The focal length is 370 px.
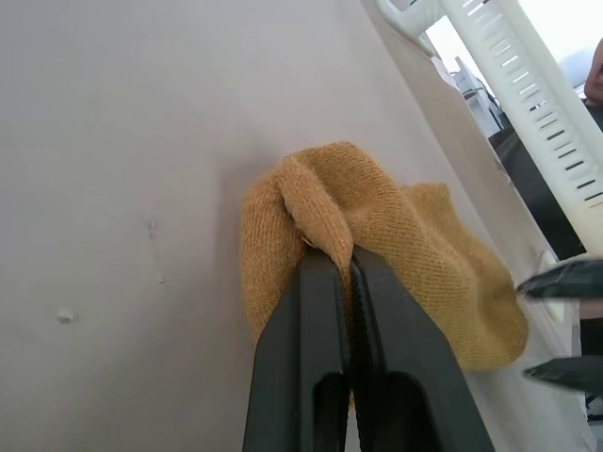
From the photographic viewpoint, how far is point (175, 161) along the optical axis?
0.097 metres

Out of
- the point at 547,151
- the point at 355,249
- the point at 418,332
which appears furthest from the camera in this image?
the point at 547,151

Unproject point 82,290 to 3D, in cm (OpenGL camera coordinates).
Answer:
(-4.0, -1.2, -6.9)

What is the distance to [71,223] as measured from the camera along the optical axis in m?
0.072

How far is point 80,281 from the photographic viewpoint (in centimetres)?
6.9

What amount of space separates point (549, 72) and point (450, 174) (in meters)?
0.108

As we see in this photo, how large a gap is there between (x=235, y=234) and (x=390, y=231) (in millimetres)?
44

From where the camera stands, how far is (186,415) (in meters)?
0.071

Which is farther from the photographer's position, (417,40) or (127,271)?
(417,40)

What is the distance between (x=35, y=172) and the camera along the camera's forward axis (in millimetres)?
71

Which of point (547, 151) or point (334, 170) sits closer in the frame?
point (334, 170)

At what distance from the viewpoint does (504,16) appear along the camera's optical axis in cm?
29.8

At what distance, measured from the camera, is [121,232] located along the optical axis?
7.9 cm

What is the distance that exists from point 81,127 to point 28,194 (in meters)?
0.021

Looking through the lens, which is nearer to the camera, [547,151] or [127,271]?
[127,271]

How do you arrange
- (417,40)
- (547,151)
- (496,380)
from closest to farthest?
(496,380)
(547,151)
(417,40)

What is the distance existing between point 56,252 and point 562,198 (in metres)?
0.352

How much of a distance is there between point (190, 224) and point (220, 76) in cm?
6.4

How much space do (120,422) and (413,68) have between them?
16.08 inches

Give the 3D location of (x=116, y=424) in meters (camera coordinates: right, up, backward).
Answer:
(-0.031, -0.034, -0.063)

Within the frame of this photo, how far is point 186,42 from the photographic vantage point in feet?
0.404

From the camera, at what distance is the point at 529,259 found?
1.219ft

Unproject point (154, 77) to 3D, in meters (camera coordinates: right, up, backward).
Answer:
(-0.042, 0.043, -0.105)
